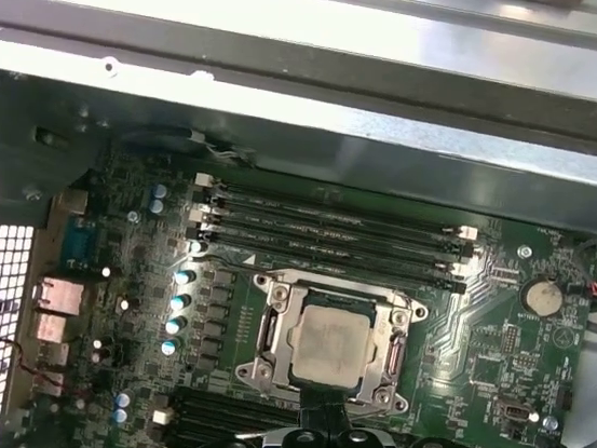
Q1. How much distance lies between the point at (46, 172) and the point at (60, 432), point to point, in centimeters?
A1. 16.4

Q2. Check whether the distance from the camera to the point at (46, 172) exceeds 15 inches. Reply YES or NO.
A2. NO.

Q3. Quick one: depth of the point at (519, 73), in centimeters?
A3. 27.7

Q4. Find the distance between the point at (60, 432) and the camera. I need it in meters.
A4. 0.247

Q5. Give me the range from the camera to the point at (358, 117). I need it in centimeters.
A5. 10.2

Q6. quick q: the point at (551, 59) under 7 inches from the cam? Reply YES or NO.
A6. NO.

